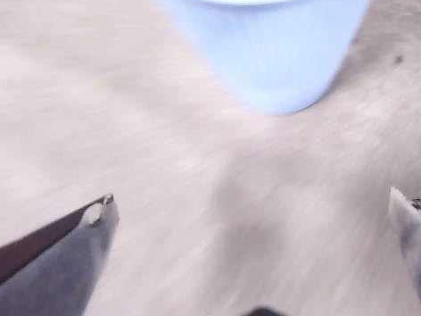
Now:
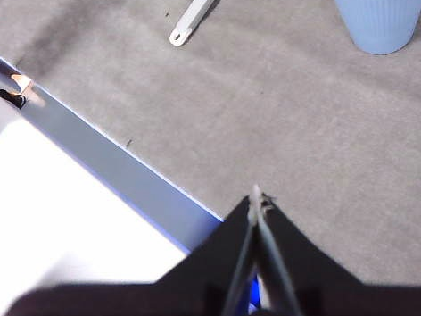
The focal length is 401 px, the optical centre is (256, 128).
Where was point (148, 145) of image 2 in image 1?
out of view
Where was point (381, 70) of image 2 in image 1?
[282, 145]
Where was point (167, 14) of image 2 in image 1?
out of view
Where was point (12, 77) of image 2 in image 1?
out of view
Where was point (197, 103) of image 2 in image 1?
out of view
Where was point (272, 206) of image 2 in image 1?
on the gripper
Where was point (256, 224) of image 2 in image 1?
on the gripper
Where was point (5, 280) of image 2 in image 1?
out of view
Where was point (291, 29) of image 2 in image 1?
[116, 61]
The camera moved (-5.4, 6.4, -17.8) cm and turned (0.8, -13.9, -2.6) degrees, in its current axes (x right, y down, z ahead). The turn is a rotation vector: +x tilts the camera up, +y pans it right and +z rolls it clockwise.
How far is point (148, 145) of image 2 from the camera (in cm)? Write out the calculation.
Same point in image 1: out of view, so can't triangulate
Depth ~ 41.0 cm
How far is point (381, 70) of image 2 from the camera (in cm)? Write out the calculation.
Same point in image 1: (282, 145)
Lens distortion: small
With the camera's turn undone = (282, 145) rotated by (-0.8, 13.9, 2.6) degrees = (382, 155)
Shift in y = 155 - 70 = 85 px
Pixels from centre = 155 - 128 = 27 px
Depth = (focal length * move down - pixels from centre * move ahead) / shift = (401 * 6.4 - 27 * (-17.8)) / 85 = (2566.4 - (-480.6)) / 85 = 3047 / 85 = 35.8 cm
